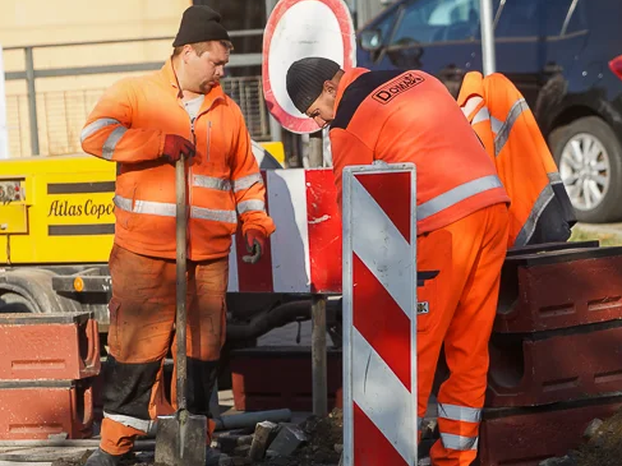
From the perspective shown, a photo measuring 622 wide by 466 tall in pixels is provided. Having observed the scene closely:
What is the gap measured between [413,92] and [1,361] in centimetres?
319

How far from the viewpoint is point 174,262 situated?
39.5 feet

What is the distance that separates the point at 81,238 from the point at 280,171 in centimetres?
192

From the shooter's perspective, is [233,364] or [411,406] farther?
[233,364]

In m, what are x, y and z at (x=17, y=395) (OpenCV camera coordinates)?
(-1.40, 0.77, 13.05)

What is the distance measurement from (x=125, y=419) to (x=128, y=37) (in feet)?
52.3

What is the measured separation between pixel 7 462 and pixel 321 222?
1872 millimetres

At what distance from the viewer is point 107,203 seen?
14.7m

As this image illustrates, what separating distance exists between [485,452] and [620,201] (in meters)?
9.84

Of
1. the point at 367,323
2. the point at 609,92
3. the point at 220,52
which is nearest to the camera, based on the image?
the point at 367,323

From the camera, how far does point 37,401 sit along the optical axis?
1304cm

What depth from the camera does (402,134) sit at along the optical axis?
1066cm

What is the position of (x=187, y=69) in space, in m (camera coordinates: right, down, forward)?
(-0.54, -0.71, 11.97)

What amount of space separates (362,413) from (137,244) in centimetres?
249

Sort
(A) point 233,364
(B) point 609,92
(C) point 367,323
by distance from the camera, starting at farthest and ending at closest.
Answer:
(B) point 609,92
(A) point 233,364
(C) point 367,323

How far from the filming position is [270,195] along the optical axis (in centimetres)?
1328

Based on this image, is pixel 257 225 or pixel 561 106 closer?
pixel 257 225

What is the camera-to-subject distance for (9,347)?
1306 centimetres

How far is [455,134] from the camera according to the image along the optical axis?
10754mm

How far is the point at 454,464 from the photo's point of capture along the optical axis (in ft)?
35.0

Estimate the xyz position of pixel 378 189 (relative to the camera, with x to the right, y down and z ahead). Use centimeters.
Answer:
(24, -15, 959)

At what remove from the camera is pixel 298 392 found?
45.6 ft

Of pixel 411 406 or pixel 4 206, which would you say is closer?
pixel 411 406
